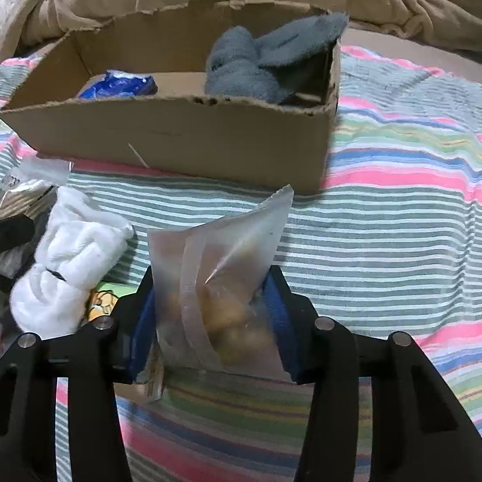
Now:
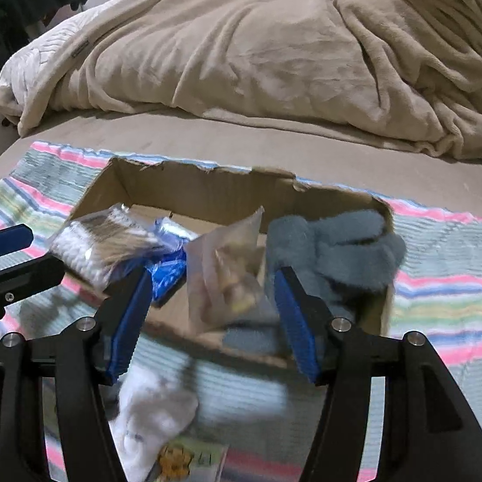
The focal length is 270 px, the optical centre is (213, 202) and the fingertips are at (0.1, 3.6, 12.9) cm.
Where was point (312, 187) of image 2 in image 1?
[248, 4]
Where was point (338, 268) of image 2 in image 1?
[279, 53]
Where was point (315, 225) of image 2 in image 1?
[257, 40]
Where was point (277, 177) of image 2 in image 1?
[213, 1]
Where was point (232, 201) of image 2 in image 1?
[177, 46]
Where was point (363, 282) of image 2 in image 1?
[304, 47]
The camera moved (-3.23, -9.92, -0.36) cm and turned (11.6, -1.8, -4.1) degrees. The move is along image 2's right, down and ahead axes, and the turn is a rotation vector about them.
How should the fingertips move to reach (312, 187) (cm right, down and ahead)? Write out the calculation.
Same point in image 1: (248, 4)
Lens distortion: too large to triangulate
Depth ~ 18.7 cm
Right of the camera ~ 7.2 cm
Down from the camera ~ -1.0 cm
Offset = (right, down, depth) - fingertips = (7.2, -1.0, 18.7) - (0.1, 3.6, 12.9) = (7.1, -4.6, 5.8) cm
Between the fingers? no
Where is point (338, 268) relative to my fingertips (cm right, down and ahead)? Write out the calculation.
Same point in image 1: (279, 53)
Lens distortion: too large to triangulate
Depth ~ 16.3 cm
Right of the camera ~ 8.4 cm
Down from the camera ~ 4.4 cm
Offset = (right, down, depth) - fingertips = (8.4, 4.4, 16.3) - (0.1, 3.6, 12.9) = (8.3, 0.8, 3.4) cm
Between the fingers? no
